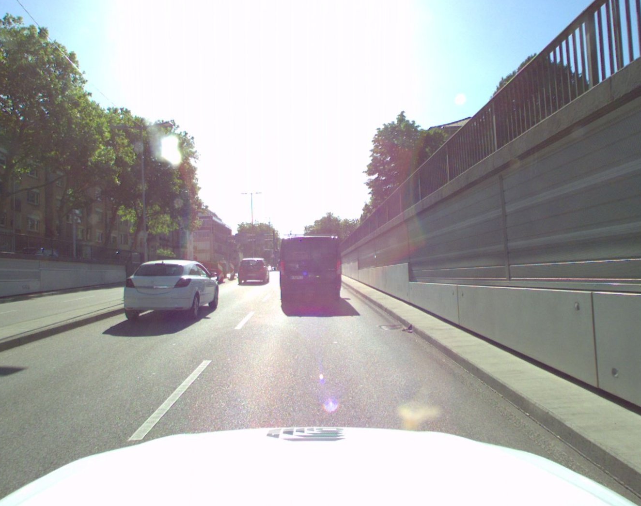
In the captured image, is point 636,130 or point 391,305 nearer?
point 636,130

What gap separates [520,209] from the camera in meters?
6.20

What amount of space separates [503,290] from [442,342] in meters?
1.33

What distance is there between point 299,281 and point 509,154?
9632 mm

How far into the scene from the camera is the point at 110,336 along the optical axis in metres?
8.80

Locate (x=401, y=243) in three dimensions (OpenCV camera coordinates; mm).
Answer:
(2269, -264, 13532)

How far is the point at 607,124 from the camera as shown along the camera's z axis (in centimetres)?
433

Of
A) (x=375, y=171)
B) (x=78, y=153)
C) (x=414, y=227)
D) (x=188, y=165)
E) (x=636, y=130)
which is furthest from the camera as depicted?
(x=188, y=165)

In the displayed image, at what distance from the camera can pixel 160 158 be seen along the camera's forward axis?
170 feet

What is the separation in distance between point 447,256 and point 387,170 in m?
41.9

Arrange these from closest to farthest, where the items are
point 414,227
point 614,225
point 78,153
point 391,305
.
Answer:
point 614,225 → point 414,227 → point 391,305 → point 78,153

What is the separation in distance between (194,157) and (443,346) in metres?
59.3

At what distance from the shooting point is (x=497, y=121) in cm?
729

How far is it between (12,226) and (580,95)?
51.0 m

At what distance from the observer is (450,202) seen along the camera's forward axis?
29.3 ft

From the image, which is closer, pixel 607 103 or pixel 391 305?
pixel 607 103

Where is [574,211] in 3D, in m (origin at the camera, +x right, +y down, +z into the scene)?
(2.58, -0.42, 4.93)

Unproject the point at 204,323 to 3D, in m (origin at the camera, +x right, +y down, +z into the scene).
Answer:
(-2.64, 1.57, 10.48)

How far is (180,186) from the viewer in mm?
52098

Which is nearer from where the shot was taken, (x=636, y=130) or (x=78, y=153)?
(x=636, y=130)

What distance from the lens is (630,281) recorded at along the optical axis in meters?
4.15

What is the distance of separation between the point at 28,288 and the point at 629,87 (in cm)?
2599

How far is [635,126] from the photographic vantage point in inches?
157
